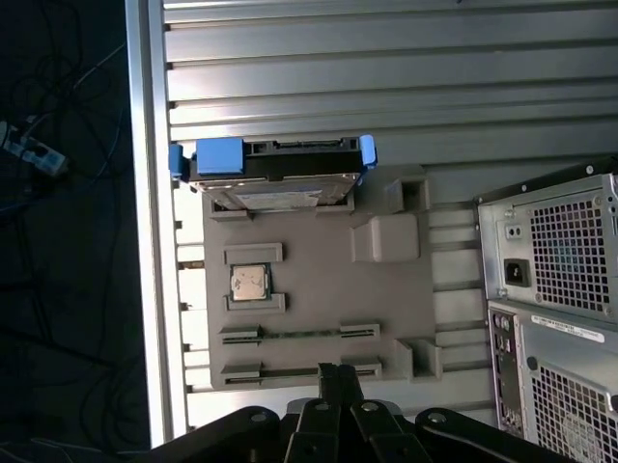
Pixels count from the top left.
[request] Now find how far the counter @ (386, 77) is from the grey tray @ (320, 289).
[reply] The real-world distance between the grey tray @ (320, 289) and the counter @ (386, 77) is approximately 22.2 centimeters.
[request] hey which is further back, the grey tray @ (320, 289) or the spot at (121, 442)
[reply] Checking the grey tray @ (320, 289) against the spot at (121, 442), the farther from the camera turns out to be the spot at (121, 442).
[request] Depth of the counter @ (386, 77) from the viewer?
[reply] From where the picture was taken, the counter @ (386, 77) is about 38.3 centimeters away.
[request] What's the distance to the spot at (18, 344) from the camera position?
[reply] The photo places the spot at (18, 344) at a depth of 114.8 centimeters.
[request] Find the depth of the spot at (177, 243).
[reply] From the lens, the spot at (177, 243) is about 37.4 centimeters away.
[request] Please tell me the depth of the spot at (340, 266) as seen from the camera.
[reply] The range from the camera to the spot at (340, 266) is 36.8 centimeters.
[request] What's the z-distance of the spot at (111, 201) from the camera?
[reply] The distance from the camera to the spot at (111, 201) is 118.0 centimeters.
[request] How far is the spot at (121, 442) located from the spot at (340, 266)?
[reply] The vector from the spot at (121, 442) to the spot at (340, 266) has a length of 117.6 centimeters.
